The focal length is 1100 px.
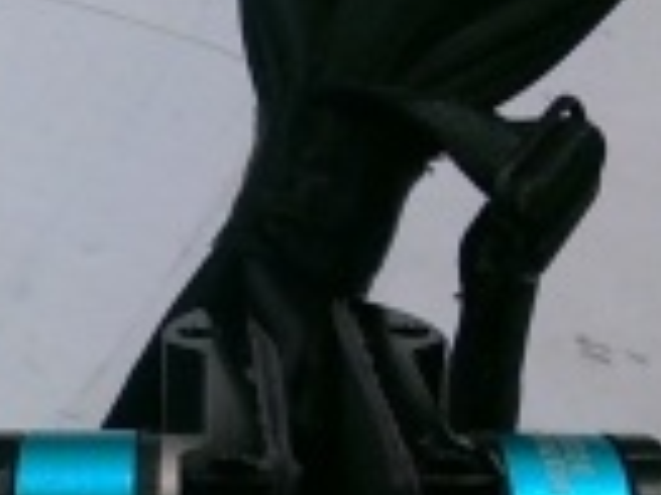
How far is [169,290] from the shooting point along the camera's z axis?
0.889 ft

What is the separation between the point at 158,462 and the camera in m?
0.082

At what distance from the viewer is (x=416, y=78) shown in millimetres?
95

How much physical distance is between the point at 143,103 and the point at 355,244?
22.8cm

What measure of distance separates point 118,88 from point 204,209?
0.054 meters

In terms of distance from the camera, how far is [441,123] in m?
0.093

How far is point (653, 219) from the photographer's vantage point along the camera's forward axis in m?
0.288

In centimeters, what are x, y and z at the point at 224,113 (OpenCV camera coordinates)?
(-3.1, -3.7, 31.0)

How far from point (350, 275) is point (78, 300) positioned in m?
0.184

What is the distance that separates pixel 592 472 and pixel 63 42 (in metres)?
0.280

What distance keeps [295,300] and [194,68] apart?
0.776 ft

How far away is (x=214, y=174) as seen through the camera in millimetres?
296

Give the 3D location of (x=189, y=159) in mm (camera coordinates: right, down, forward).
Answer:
(-39, -24, 299)

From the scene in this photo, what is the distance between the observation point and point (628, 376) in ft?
0.848

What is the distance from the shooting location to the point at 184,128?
306 millimetres

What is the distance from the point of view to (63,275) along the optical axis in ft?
0.898

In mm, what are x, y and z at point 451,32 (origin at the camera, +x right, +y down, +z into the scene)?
(10, -18, 96)
